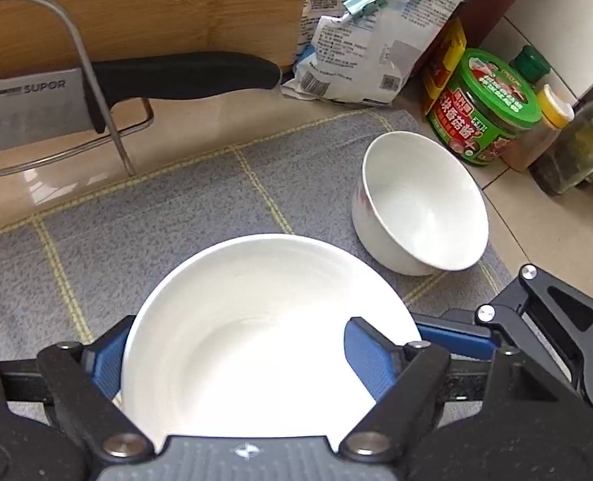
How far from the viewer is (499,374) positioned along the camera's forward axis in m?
0.091

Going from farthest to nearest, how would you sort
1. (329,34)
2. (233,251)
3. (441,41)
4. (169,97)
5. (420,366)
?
(441,41)
(329,34)
(169,97)
(233,251)
(420,366)

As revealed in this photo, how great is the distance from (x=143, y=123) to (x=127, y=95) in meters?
0.030

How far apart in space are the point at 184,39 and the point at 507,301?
0.220 m

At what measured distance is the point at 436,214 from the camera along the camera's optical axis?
1.054ft

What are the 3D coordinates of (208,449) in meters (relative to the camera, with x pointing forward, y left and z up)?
(0.056, 0.012, -0.032)

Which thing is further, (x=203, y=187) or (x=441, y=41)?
(x=441, y=41)

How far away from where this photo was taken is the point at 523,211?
410 mm

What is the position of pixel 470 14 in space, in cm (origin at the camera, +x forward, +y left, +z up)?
(35.8, -18.9, 23.1)

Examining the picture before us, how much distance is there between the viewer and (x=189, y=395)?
0.477 feet

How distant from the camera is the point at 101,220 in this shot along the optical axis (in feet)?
0.783

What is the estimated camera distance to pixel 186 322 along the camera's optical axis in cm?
14.5

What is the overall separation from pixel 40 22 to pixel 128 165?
113 millimetres

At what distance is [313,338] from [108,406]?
0.110 meters

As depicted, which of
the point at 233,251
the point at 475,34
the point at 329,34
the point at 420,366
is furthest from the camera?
the point at 475,34

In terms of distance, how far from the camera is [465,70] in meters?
0.345

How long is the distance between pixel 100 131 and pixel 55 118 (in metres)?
0.031

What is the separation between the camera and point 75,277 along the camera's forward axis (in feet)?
0.716

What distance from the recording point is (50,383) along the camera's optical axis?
2.91 inches

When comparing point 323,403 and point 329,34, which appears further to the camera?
point 329,34

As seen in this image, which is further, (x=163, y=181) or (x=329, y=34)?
(x=329, y=34)

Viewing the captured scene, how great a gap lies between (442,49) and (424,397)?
14.57 inches

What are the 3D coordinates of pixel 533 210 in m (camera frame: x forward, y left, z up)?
(0.419, -0.275, 0.031)
